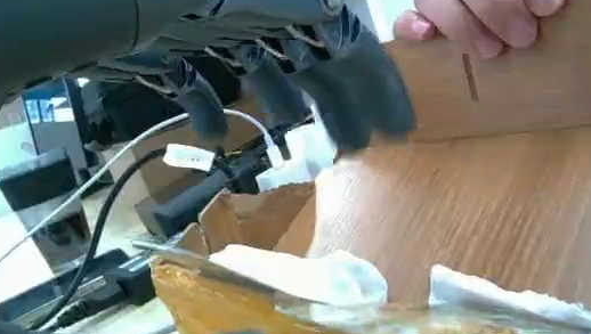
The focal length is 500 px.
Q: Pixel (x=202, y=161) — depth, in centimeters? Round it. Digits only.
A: 36
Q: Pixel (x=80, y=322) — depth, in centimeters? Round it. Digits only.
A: 40
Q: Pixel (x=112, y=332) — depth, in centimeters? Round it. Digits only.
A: 37
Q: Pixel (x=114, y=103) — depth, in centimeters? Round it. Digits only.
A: 68
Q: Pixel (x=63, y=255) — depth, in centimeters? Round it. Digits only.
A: 61
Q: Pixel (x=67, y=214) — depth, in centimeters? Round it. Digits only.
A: 62
